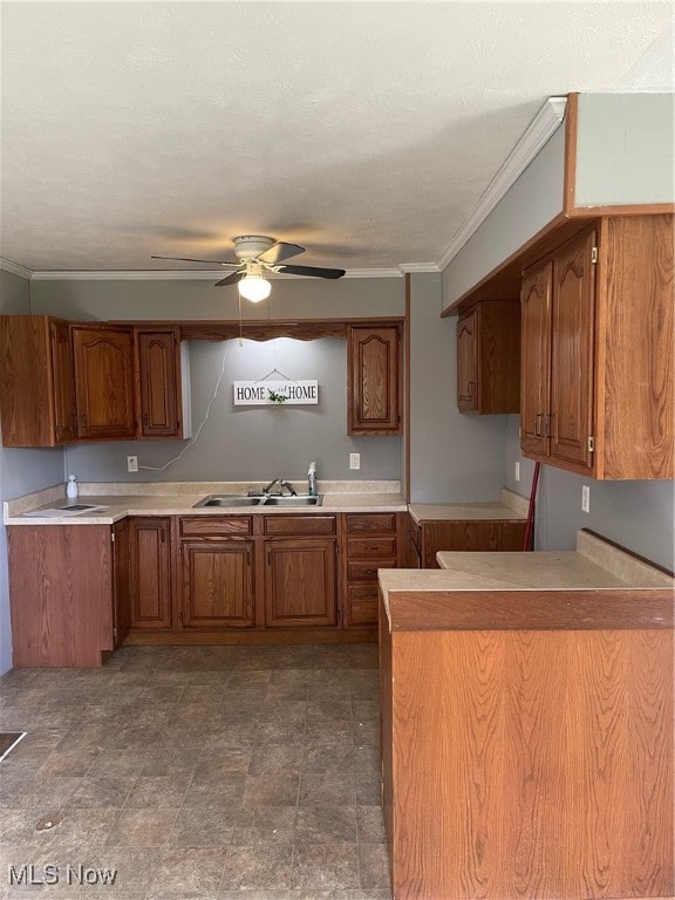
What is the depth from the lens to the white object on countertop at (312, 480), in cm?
443.4
